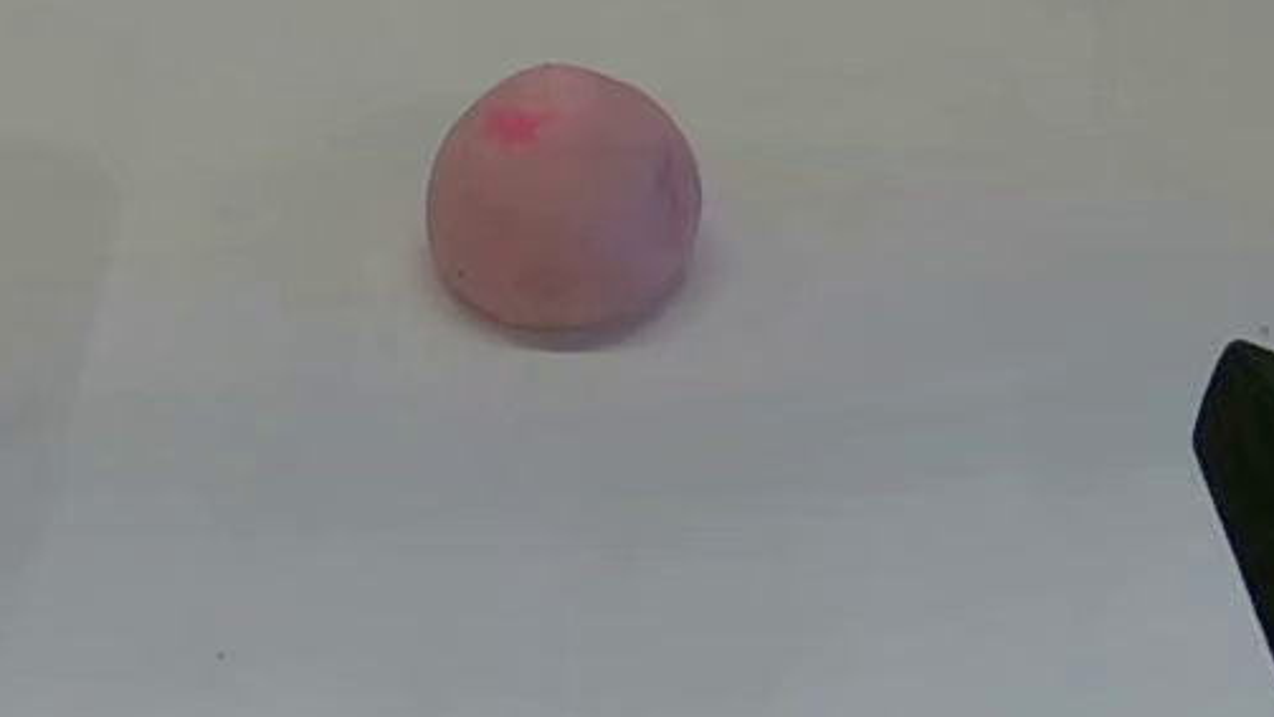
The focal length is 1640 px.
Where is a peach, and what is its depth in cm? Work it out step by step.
Pixel: (563, 203)
Edges: (433, 163), (695, 251)
Size in the image = √((695 − 433)² + (251 − 163)²) = 276 px
Real size ≈ 6.1 cm
Distance from the camera = focal length × real size ÷ size in the image = 1640 × 6.1 ÷ 276 = 36.2 cm
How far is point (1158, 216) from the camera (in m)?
0.397
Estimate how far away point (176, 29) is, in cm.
46.1
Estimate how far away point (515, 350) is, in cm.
36.3
